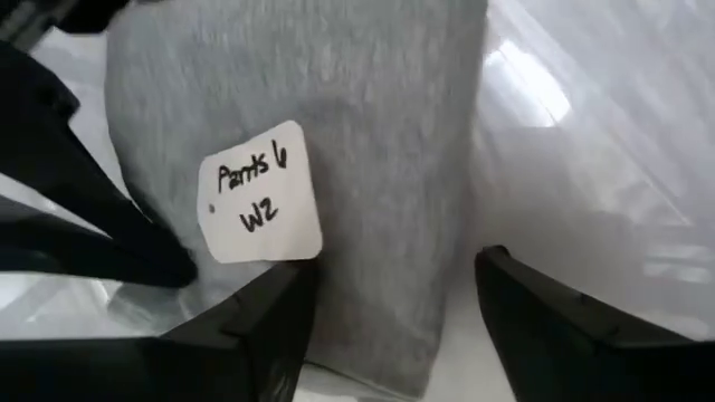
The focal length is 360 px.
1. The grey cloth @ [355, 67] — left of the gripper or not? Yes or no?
Yes
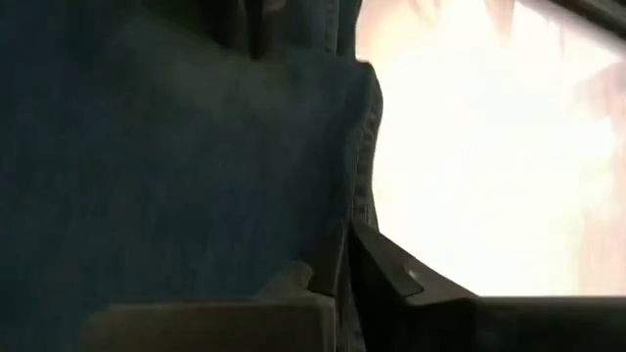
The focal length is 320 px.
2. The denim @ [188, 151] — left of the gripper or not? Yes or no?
Yes
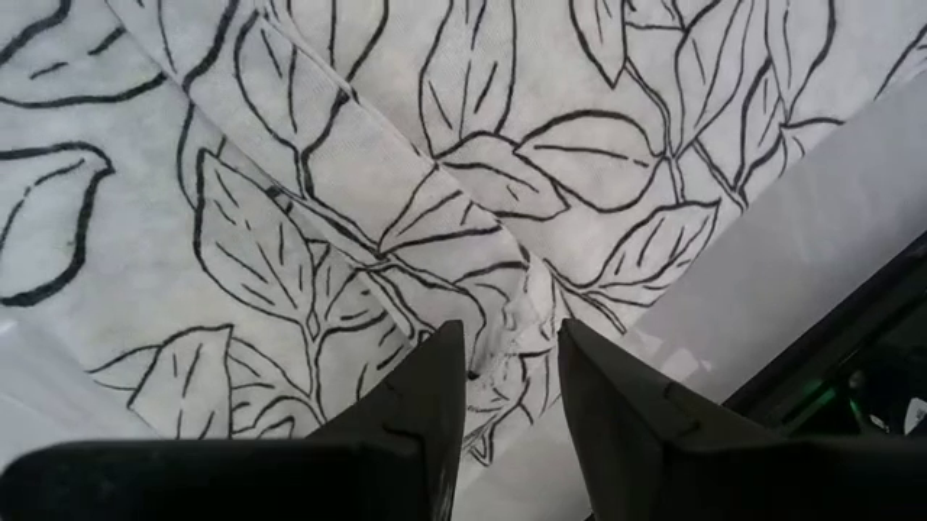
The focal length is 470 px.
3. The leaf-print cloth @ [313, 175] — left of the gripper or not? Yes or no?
Yes
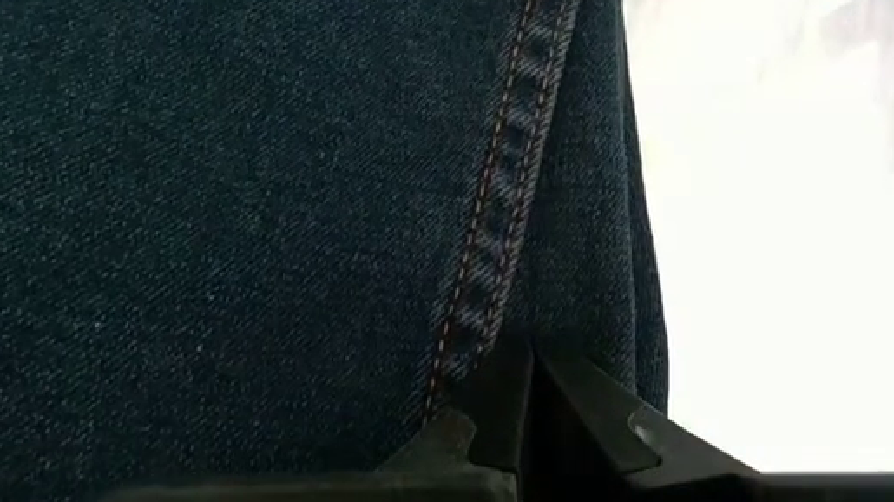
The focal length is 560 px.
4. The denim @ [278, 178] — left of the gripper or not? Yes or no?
Yes
